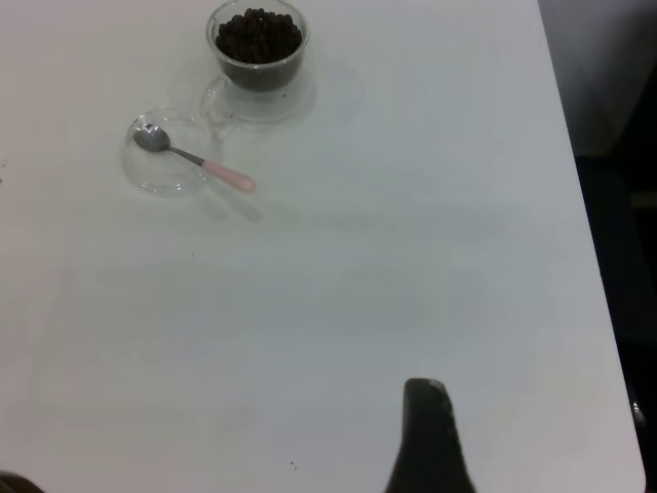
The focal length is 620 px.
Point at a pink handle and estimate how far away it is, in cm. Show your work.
Pixel: (238, 180)
Opposite edges: (204, 163), (254, 188)
Apparent size = sqrt((254 - 204)**2 + (188 - 163)**2) = 56 px
Real size ~ 5.1 cm
Depth = focal length * real size / apparent size = 620 * 5.1 / 56 = 56.5 cm
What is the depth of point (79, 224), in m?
0.51
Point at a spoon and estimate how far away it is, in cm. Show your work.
Pixel: (151, 138)
Opposite edges: (137, 131), (253, 189)
Apparent size = sqrt((253 - 137)**2 + (189 - 131)**2) = 130 px
Real size ~ 11.8 cm
Depth = focal length * real size / apparent size = 620 * 11.8 / 130 = 56.3 cm
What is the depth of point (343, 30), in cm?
63.2
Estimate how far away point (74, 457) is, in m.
0.43
